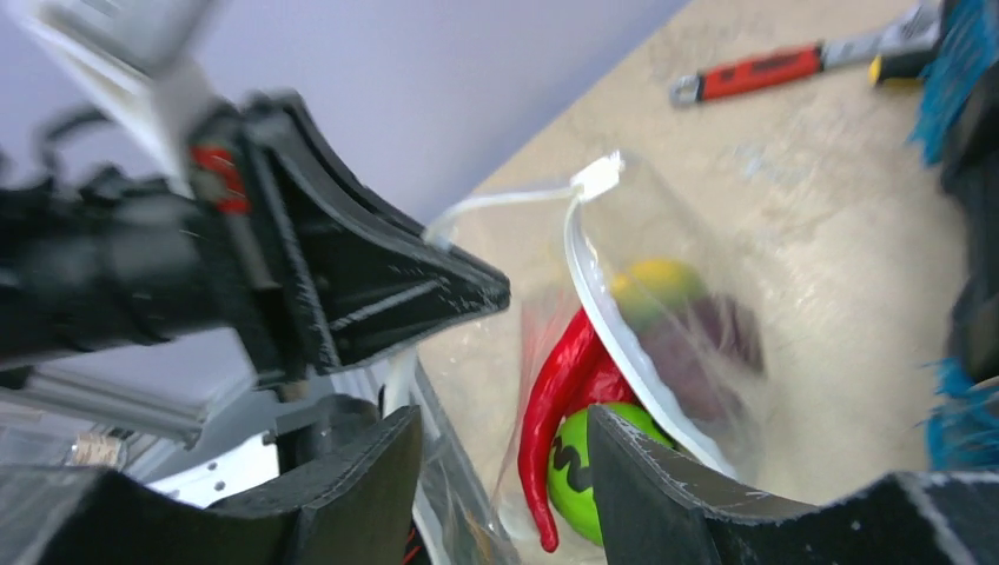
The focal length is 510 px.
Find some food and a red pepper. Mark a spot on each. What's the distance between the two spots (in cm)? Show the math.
Food: pixel (570, 479), depth: about 27.6 cm
Red pepper: pixel (604, 389), depth: about 29.2 cm
Gap in the image plane: about 5.1 cm
Depth gap = 29.2 - 27.6 = 1.6 cm
Distance = sqrt(gap in the image plane^2 + depth gap^2) = sqrt(5.1^2 + 1.6^2) = 5.3 cm
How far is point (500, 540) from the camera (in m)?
0.399
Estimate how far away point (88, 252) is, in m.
0.164
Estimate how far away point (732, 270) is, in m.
0.413
